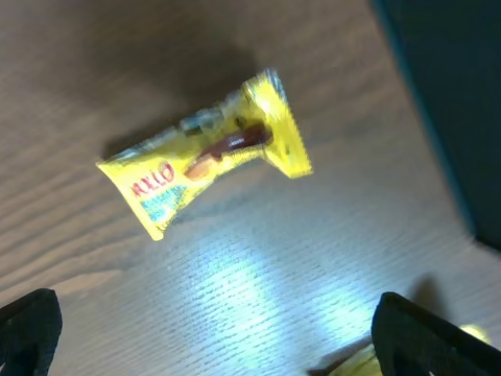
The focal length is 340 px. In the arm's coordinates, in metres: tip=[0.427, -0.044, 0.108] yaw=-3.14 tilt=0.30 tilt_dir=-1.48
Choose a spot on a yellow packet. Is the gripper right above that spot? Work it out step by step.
Yellow packet: pixel (164, 170)
Going straight down, the gripper lands at: (217, 214)
Gap right in the picture ≈ -0.026 m
Gap up in the picture ≈ 0.030 m
Picture right, in the arm's axes = (cos(yaw), sin(yaw)) = (cos(-3.14), sin(-3.14)) = (-1.000, -0.002)
Picture up, in the arm's axes = (-sin(yaw), cos(yaw)) = (0.002, -1.000)
Move = gap right × picture right + gap up × picture up = -0.026 × (-1.000, -0.002) + 0.030 × (0.002, -1.000) = (0.026, -0.030) m
Target = tip + move = (0.427, -0.044) + (0.026, -0.030) = (0.453, -0.074) m
Length of the move = √(0.026² + (-0.030)²) = 0.040 m
Lined up (within 0.02 m)? 0.040 ≥ 0.02, so no
